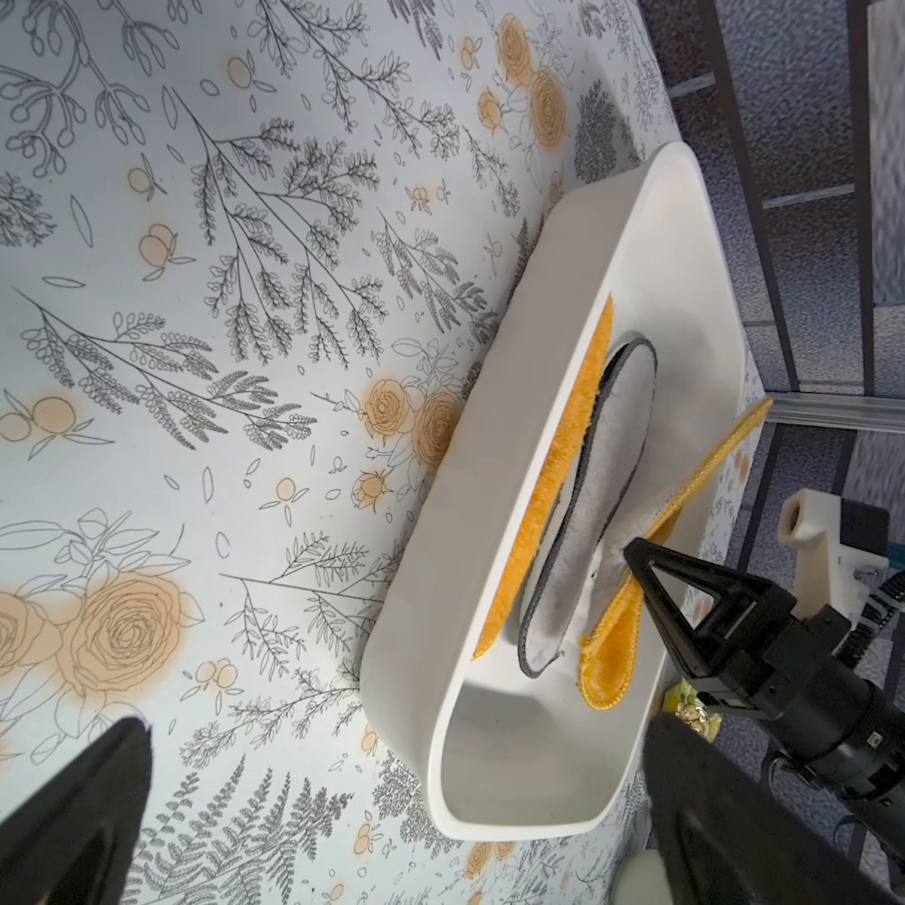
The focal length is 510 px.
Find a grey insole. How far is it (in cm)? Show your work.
Pixel: (617, 431)
Endpoints: (534, 676), (646, 339)
Apparent span = sqrt((646 - 534)**2 + (676 - 339)**2) = 355 px
Physical span ~ 25.3 cm
Depth = focal length * physical span / apparent span = 510 * 25.3 / 355 = 36.3 cm
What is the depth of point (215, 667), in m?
0.21
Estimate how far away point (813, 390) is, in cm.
75.3
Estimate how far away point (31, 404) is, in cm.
15.6
